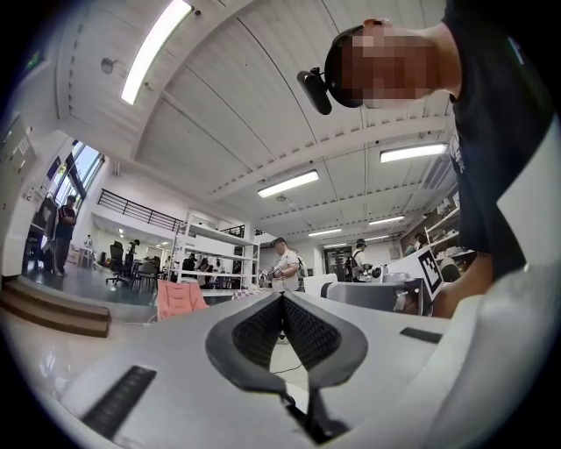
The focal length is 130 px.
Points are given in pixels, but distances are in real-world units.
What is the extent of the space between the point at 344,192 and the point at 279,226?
9.739 ft

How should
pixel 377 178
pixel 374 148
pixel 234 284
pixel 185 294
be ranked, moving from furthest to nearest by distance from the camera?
1. pixel 234 284
2. pixel 377 178
3. pixel 374 148
4. pixel 185 294

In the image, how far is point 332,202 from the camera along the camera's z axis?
362.4 cm

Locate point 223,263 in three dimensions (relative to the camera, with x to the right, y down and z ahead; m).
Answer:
(-2.815, 1.916, 6.029)

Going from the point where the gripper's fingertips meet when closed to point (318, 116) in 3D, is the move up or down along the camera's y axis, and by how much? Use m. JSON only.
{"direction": "up", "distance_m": 1.537}

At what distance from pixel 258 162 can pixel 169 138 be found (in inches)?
64.29

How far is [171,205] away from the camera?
22.986 ft

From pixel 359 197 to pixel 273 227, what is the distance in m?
3.42

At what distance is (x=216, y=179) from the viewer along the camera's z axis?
269.8 centimetres

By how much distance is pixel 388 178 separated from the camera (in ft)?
8.30

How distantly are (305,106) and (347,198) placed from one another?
271.6 cm

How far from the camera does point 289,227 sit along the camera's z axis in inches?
216.60

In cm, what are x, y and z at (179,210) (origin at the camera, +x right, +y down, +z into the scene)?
(-674.8, -89.6, 744.1)

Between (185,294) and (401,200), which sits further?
(401,200)

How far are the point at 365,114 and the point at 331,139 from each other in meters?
0.64

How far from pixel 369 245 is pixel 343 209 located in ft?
14.18

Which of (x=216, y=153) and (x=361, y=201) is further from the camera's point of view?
(x=361, y=201)

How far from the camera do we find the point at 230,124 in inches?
61.78

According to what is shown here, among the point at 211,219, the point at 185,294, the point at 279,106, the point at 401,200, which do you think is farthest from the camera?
the point at 211,219

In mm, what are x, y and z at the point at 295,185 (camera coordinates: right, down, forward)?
(260, -710, 2340)

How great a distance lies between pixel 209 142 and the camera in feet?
5.91

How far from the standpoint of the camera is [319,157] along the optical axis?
2188 mm

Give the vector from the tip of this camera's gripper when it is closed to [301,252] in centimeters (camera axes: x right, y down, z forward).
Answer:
(106.1, 139.9, 667.2)

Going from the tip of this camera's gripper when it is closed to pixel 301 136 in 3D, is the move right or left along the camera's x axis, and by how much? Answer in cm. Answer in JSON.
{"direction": "right", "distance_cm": 30.6}

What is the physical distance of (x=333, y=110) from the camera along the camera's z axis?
1.38m

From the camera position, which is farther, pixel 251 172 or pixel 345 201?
pixel 345 201

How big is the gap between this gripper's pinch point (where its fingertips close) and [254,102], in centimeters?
201.8
